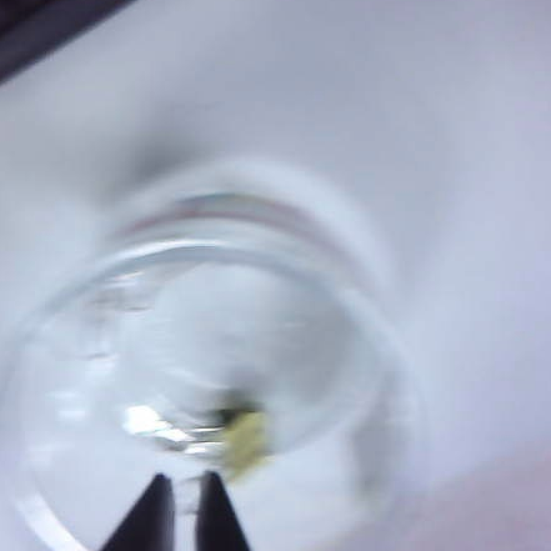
(1) fingertips to the yellow clip at <246, 441> under 2 in?
Solution: nope
(2) How far apart are the fingertips and the box at <74, 375> (inches)? Digits only.
Solution: 4.4
